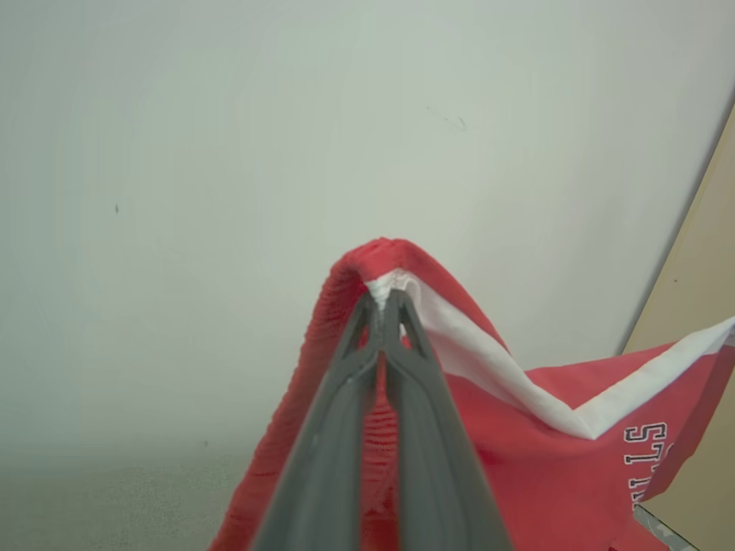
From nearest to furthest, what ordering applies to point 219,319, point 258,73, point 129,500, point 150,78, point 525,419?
point 525,419
point 129,500
point 150,78
point 258,73
point 219,319

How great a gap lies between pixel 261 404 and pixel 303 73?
51.0 centimetres

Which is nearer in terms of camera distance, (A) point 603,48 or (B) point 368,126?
(B) point 368,126

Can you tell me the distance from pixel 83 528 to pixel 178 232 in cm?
33.1

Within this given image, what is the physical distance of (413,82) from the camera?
0.590 m

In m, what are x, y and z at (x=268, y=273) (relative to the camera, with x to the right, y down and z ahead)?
(-0.149, -0.003, 0.569)

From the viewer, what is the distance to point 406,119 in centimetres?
60.3

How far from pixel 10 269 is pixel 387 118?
1.705 feet

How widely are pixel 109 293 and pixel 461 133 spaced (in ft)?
1.923

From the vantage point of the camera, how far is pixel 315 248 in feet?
1.953

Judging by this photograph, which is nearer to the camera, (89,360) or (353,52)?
(89,360)

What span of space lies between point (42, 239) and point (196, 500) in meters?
0.335

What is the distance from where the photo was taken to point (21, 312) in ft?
1.376

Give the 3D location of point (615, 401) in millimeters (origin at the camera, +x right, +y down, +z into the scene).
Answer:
(137, 69, 195)

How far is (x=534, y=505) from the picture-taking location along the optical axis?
0.599 ft

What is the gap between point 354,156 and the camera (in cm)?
58.0

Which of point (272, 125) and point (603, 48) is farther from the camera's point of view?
point (603, 48)

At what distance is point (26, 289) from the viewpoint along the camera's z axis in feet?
1.371

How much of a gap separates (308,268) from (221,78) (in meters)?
0.281

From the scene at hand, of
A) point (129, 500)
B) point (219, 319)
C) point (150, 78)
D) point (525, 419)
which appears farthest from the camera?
point (219, 319)

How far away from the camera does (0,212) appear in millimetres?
390

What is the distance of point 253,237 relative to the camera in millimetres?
543

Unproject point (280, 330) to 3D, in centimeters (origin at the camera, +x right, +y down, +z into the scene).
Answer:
(-13.9, 9.0, 60.4)
